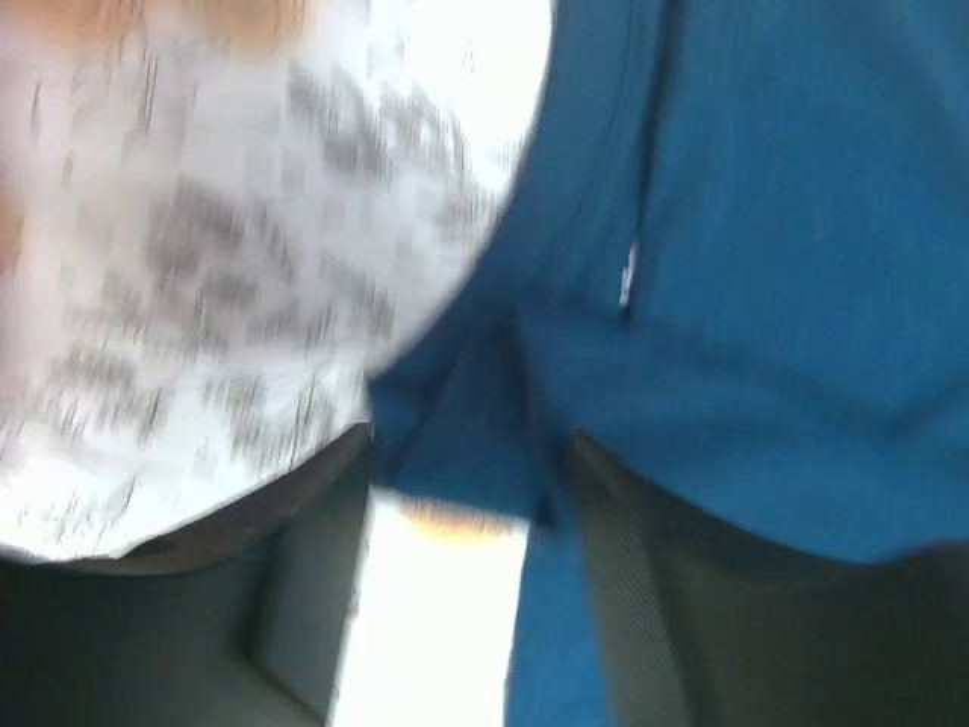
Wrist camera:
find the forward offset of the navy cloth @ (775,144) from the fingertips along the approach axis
67 mm or so.
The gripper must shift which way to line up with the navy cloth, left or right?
Going by the photo, right.
